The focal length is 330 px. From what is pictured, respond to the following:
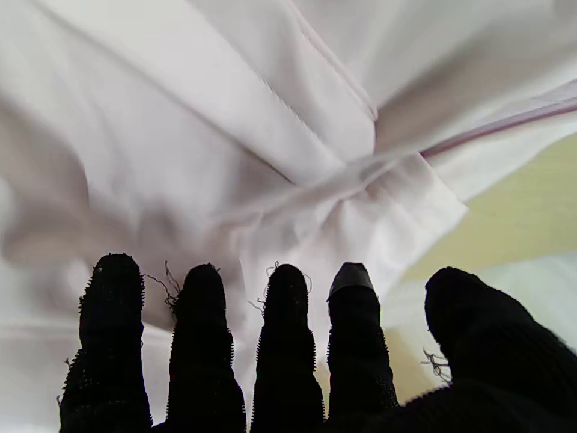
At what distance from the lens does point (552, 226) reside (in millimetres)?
479

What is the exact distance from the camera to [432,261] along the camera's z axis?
1.380ft

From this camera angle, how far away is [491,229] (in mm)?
399

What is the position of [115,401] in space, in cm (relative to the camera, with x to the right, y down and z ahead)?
(-4.1, 4.4, 7.6)

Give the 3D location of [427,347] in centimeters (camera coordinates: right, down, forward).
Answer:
(18.5, 17.5, 44.6)

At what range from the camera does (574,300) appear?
594mm

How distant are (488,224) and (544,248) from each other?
282 millimetres

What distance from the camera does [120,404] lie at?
0.247 feet

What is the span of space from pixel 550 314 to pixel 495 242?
216 millimetres

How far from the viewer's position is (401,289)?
46.2 centimetres

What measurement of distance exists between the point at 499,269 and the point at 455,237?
0.886 feet

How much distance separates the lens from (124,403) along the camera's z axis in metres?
0.076

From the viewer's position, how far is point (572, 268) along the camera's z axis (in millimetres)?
659

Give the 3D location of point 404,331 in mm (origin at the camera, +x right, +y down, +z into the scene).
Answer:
(157, 156, 456)

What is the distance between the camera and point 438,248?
394mm
